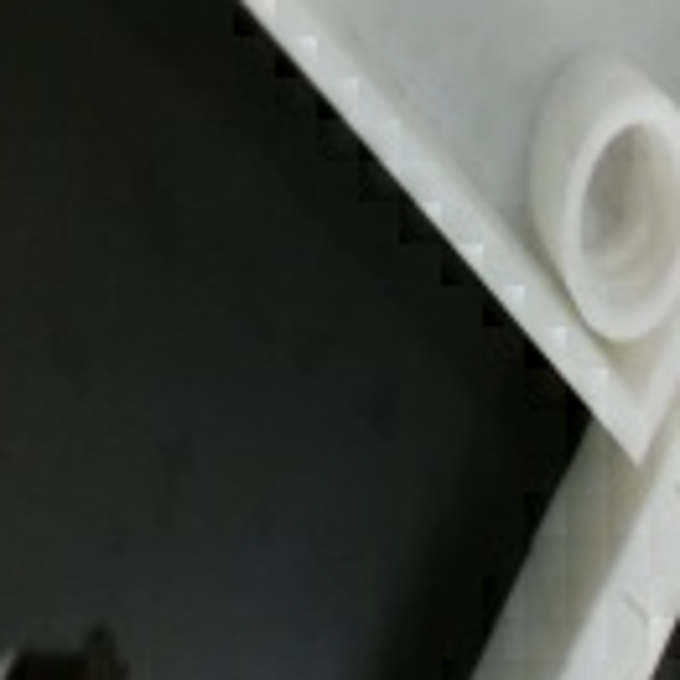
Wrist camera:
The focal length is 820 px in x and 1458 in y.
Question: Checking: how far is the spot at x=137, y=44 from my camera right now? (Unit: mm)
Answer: Estimated at 189 mm.

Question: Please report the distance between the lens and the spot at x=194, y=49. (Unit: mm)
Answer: It's roughly 190 mm from the lens.

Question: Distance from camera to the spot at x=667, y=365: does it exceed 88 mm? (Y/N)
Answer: Y

